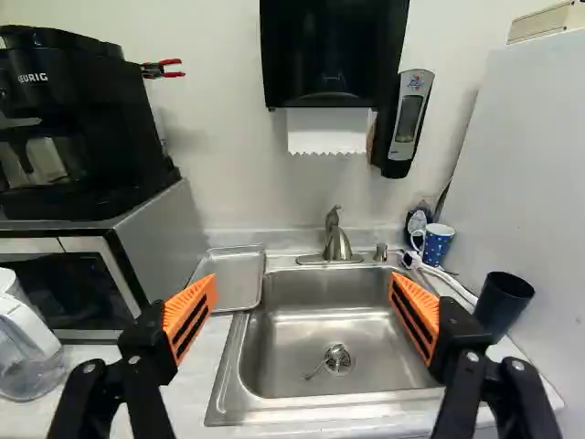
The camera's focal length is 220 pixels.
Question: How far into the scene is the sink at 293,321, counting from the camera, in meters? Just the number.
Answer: 0.833

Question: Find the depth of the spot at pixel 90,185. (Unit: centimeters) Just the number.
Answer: 49.4

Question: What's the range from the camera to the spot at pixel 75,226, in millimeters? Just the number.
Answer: 408

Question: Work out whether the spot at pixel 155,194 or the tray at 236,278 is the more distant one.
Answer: tray at 236,278

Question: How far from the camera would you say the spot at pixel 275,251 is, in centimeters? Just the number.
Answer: 88.7

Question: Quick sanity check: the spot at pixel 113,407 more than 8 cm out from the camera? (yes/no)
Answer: Yes

